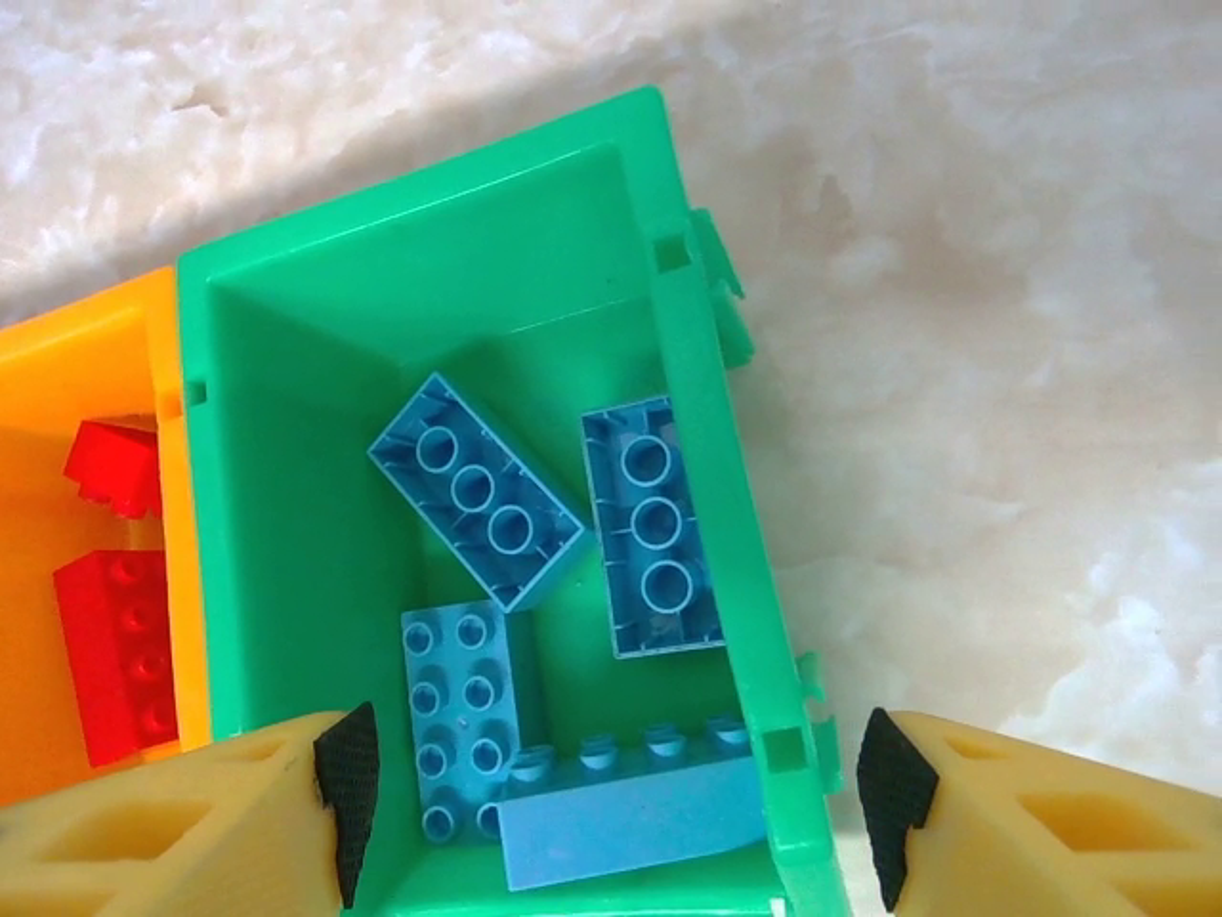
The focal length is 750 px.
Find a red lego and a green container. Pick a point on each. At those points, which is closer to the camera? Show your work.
Red lego: pixel (111, 593), depth ≈ 23.4 cm
Green container: pixel (545, 268), depth ≈ 19.2 cm
Compare the depths: 19.2 < 23.4
Answer: green container
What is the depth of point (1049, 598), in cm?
18.3
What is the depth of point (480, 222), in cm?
16.5
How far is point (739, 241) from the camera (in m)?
0.216
